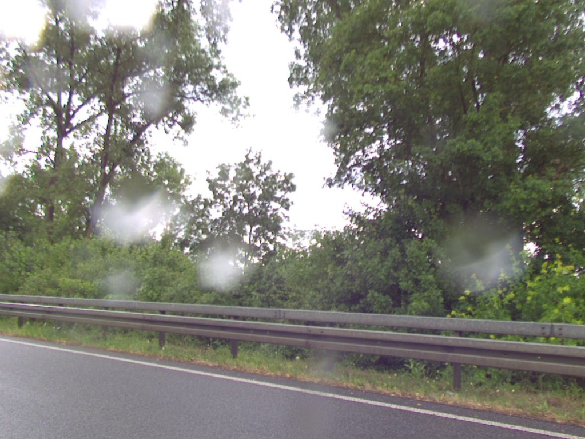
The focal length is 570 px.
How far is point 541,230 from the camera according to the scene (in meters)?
12.5

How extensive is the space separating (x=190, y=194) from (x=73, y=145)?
15.7 m

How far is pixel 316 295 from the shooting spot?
11459mm

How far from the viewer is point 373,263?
396 inches

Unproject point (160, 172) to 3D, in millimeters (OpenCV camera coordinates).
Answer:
(-9643, -3311, 41789)

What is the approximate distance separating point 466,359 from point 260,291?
6.80 meters

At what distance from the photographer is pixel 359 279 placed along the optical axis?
10.3 m

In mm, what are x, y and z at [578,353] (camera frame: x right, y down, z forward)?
(2953, 1346, 5917)

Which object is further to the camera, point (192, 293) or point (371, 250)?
point (192, 293)

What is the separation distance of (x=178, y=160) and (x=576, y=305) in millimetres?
36785

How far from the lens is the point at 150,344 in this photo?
36.4 feet

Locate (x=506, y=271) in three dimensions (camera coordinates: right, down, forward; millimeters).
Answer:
(3549, 844, 9600)

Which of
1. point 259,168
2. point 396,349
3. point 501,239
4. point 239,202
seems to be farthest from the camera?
point 239,202

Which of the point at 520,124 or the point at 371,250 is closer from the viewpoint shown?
the point at 520,124

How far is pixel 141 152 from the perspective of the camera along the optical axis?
36506 mm

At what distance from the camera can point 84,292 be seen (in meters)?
16.0

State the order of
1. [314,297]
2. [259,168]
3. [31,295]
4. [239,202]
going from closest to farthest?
1. [314,297]
2. [31,295]
3. [259,168]
4. [239,202]

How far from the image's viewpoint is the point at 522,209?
9.10m

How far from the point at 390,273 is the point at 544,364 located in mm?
4095

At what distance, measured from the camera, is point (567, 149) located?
9724mm

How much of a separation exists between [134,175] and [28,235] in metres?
7.59

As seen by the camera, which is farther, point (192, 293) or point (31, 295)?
point (31, 295)

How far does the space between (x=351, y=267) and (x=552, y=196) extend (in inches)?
164
